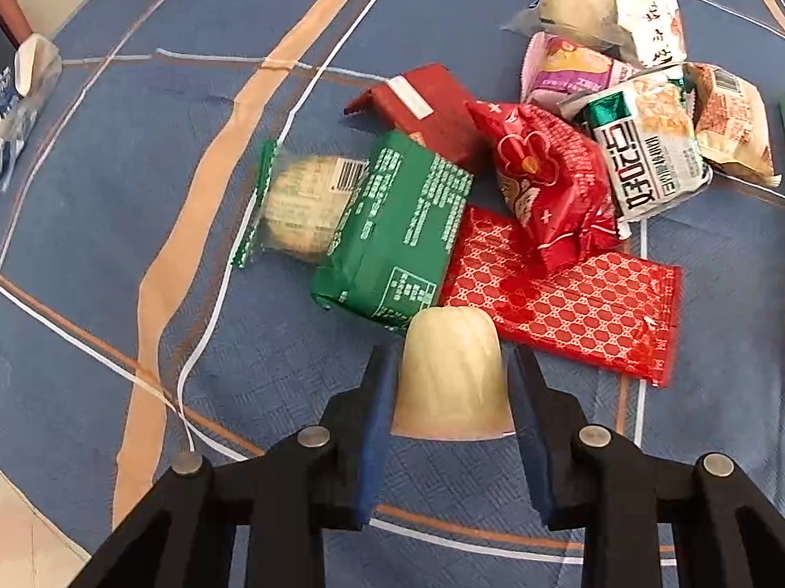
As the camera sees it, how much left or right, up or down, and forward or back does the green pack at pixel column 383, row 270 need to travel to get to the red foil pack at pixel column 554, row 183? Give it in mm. 64 to the right, 33 up and 9 forward
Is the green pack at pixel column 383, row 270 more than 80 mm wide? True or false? False.
